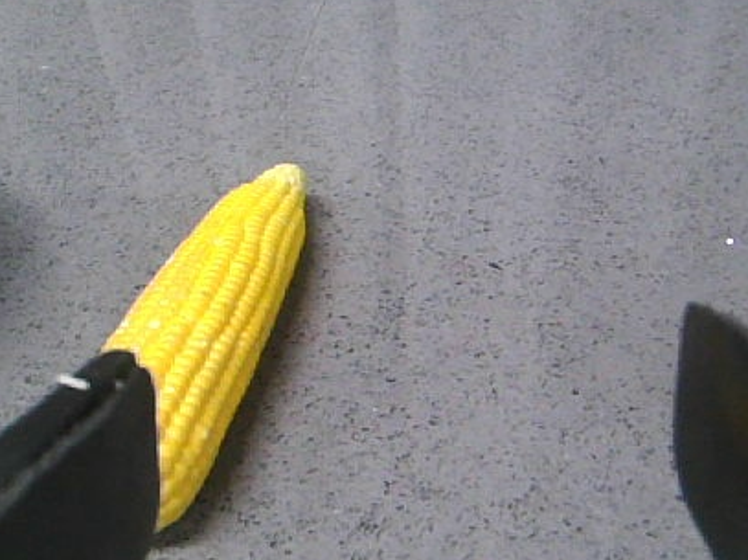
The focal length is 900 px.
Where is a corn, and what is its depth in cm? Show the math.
Position in the image: (199, 324)
Edge pixels: (133, 307), (256, 361)
Apparent size = √((256 - 133)² + (361 - 307)²) = 134 px
Real size ≈ 4.7 cm
Depth = focal length × real size / apparent size = 900 × 4.7 / 134 = 31.6 cm
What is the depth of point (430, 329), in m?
0.37
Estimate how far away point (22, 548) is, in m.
0.08
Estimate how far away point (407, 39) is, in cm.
56.7
